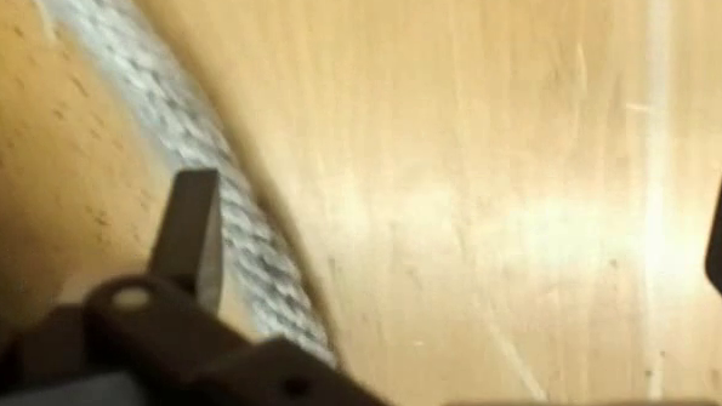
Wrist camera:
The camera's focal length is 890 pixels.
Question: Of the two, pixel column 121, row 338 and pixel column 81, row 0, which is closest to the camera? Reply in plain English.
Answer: Pixel column 121, row 338, by the look of it.

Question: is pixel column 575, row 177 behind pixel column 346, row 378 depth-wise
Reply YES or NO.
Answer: YES

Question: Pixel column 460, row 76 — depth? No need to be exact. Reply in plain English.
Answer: Depth: 0.23 m.

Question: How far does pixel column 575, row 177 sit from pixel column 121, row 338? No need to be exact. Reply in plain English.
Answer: Straight line: 0.16 m.

